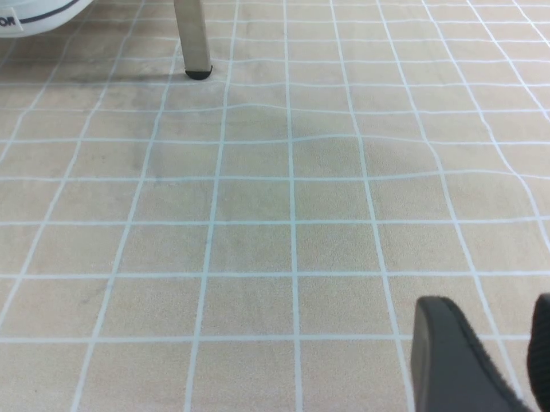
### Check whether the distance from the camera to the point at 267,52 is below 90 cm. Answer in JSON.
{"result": true}

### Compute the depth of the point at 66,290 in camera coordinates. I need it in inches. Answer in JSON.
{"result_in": 11.2}

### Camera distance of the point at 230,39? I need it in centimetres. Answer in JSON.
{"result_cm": 50.5}

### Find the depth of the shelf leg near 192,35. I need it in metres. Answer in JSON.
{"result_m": 0.418}

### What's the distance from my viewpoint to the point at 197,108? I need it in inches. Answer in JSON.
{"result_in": 16.4}

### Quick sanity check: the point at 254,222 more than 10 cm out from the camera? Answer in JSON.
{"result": true}

